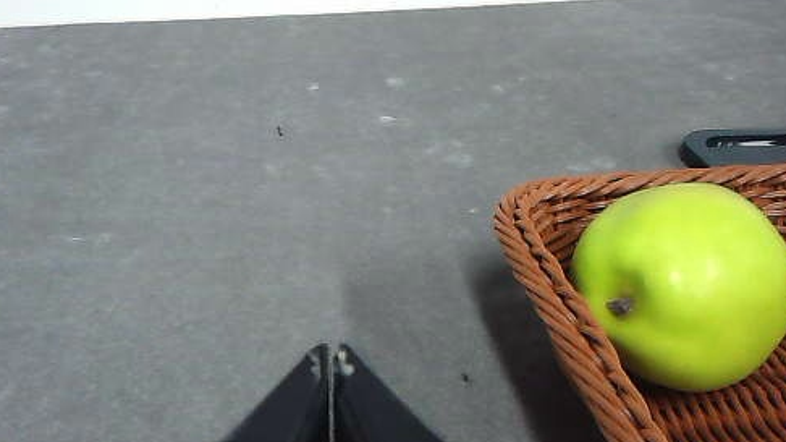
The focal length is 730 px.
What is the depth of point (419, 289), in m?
0.357
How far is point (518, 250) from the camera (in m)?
0.271
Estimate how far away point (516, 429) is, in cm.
28.0
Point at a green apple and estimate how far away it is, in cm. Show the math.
Pixel: (683, 269)
Edge pixels: (636, 193), (747, 374)
Size in the image = √((747 - 636)² + (374 - 193)²) = 212 px
Actual size ≈ 7.1 cm
Depth = focal length × actual size / size in the image = 730 × 7.1 / 212 = 24.4 cm
